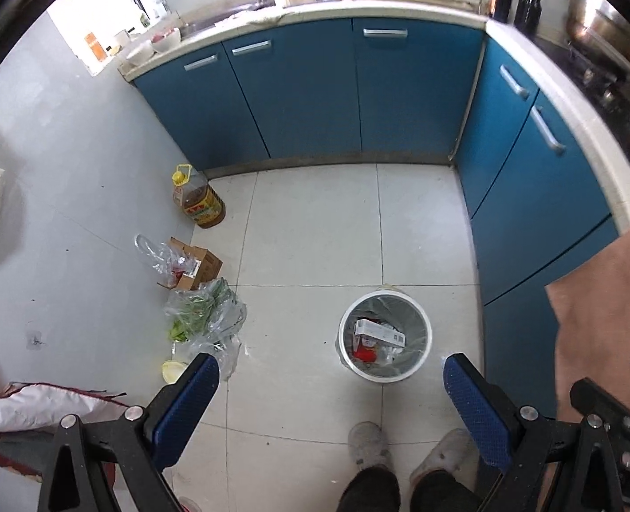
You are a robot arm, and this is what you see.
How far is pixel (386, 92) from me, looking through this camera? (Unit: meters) 0.817 m
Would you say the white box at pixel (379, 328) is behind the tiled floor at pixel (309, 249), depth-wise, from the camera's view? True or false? false
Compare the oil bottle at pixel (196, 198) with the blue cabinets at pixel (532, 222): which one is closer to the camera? the blue cabinets
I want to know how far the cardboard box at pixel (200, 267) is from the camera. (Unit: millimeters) 1023 mm
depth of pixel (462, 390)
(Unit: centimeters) 8.4 cm
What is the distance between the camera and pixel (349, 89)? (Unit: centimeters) 82.7 cm
